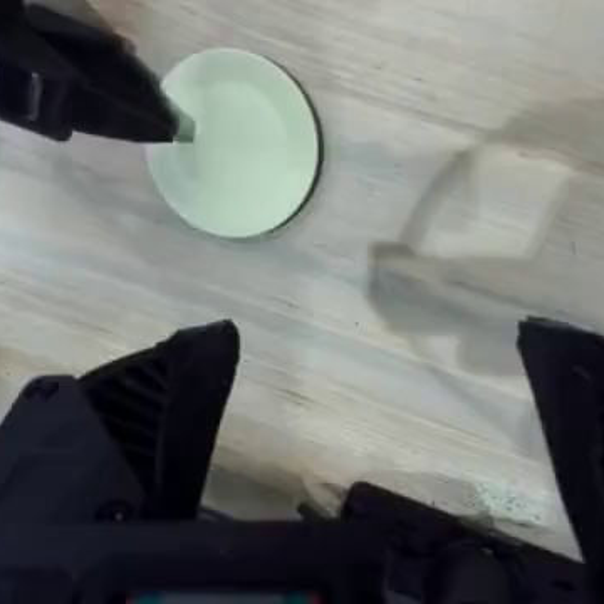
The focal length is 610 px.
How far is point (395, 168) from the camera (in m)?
0.373
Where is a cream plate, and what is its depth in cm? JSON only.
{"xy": [234, 143], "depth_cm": 38.5}
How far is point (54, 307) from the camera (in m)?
0.444
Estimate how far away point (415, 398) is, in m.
0.406
